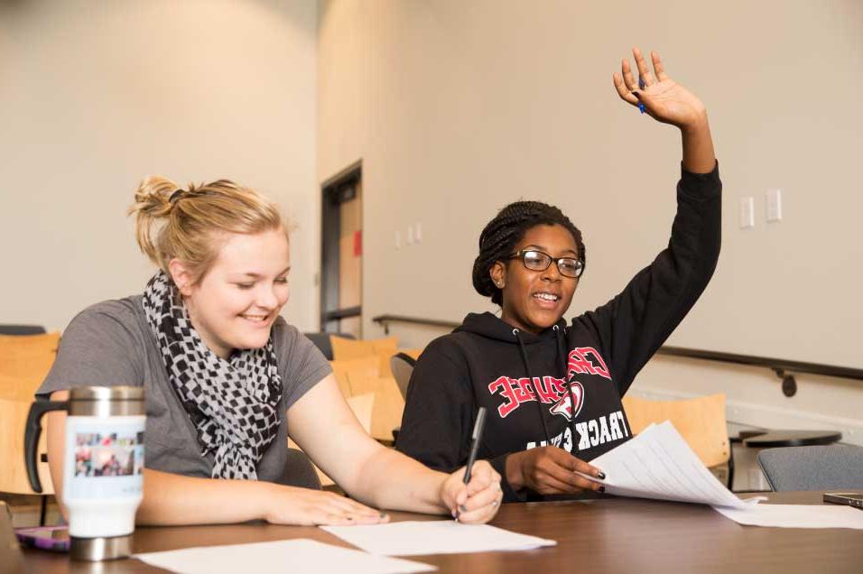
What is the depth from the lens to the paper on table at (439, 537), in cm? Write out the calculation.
Edges: (323, 527), (555, 543)
Actual size across the view ≈ 26.9 cm
Size in the image = √((555 − 323)² + (543 − 527)²) = 233 px
Focal length ≈ 950 px
Depth = focal length × actual size / size in the image = 950 × 26.9 / 233 = 109.7 cm
